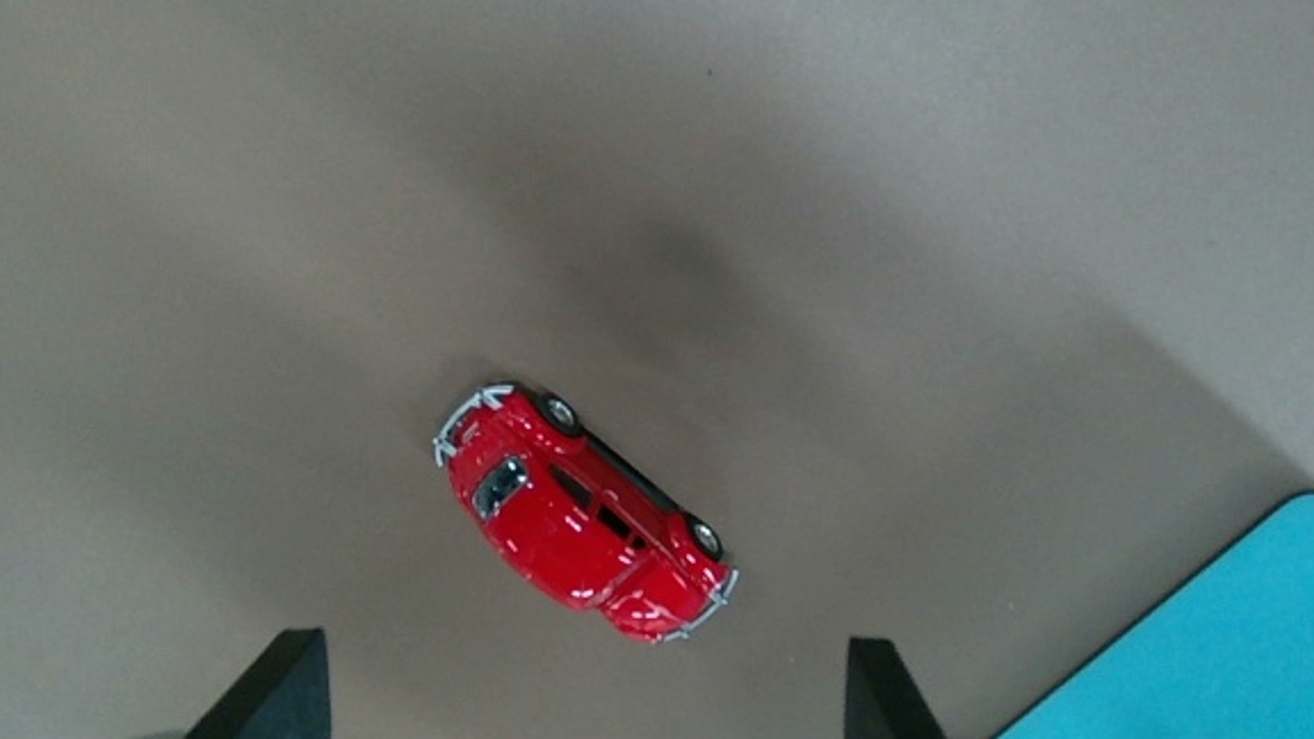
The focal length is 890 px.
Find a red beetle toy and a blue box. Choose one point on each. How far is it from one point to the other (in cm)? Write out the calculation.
Red beetle toy: at (587, 512), depth ≈ 28.4 cm
Blue box: at (1219, 699), depth ≈ 27.5 cm
Offset in the image plane ≈ 20.7 cm
Depth offset = 28.4 − 27.5 = 0.9 cm
Total distance = √(offset in the image plane² + depth offset²) = √(20.7² + 0.9²) = 20.7 cm
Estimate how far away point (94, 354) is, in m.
0.309
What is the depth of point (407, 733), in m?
0.362
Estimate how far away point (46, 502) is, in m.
0.332
